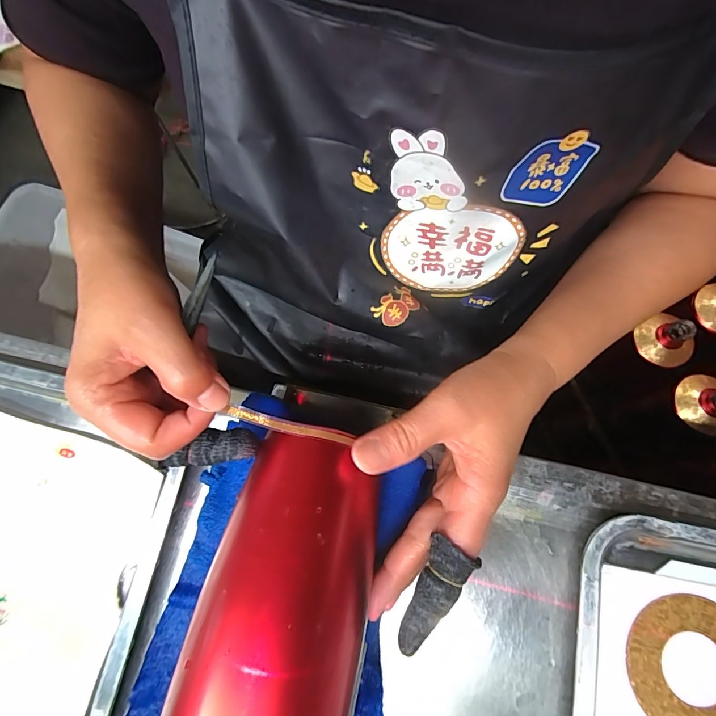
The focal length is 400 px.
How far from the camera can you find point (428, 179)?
203 millimetres

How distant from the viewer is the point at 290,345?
36.9 centimetres

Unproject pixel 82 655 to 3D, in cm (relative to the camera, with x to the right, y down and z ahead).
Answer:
(-28.0, 30.3, 41.1)

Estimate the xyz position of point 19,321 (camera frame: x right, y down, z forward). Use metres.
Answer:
(-0.791, -0.084, 0.939)

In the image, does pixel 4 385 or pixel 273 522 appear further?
pixel 4 385

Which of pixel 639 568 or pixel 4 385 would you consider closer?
pixel 639 568

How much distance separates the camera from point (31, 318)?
96.0 centimetres

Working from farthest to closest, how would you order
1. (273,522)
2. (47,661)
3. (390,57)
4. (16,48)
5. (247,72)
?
(16,48)
(47,661)
(273,522)
(247,72)
(390,57)

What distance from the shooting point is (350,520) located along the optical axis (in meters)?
0.208

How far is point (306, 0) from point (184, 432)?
19.5 cm

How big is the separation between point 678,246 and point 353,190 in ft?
0.712

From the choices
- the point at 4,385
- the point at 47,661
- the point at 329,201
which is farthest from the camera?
the point at 47,661

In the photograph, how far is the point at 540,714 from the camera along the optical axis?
257 mm

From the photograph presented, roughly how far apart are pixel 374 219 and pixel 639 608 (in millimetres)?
308

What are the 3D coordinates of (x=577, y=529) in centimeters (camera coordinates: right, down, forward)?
(15.5, 12.1, 27.8)

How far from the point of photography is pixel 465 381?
0.682 feet

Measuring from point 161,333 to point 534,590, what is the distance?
0.288 metres

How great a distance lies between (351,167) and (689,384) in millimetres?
529

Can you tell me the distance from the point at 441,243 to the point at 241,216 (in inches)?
4.77

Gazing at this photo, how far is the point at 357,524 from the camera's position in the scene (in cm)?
20.8

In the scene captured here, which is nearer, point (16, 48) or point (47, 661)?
point (47, 661)

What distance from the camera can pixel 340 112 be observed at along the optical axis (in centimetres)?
18.6

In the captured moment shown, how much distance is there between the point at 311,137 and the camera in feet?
0.658
